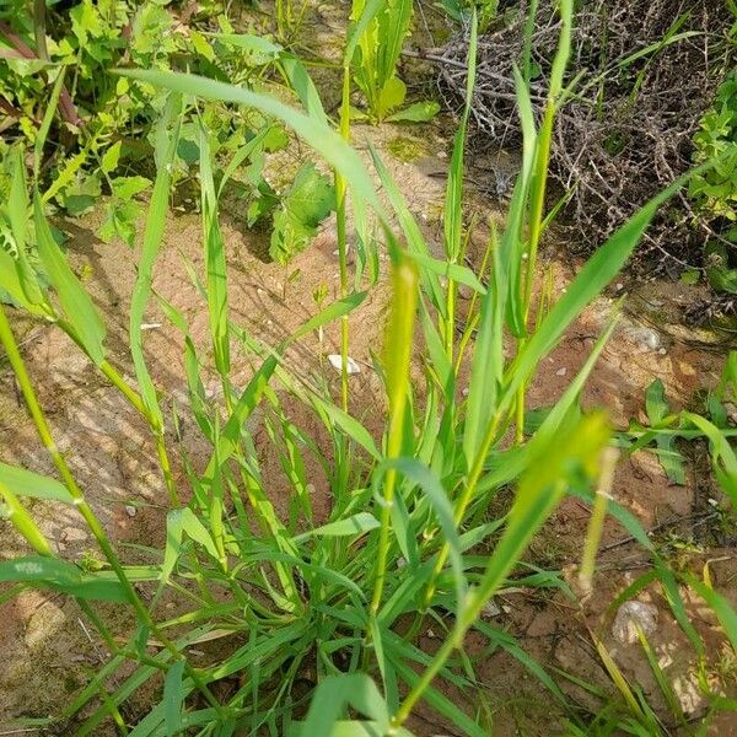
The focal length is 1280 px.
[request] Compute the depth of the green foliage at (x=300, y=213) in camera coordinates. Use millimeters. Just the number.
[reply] 1093
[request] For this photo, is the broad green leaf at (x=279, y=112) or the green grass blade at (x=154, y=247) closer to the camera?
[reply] broad green leaf
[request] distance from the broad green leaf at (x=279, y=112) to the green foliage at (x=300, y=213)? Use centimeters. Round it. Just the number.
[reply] 51
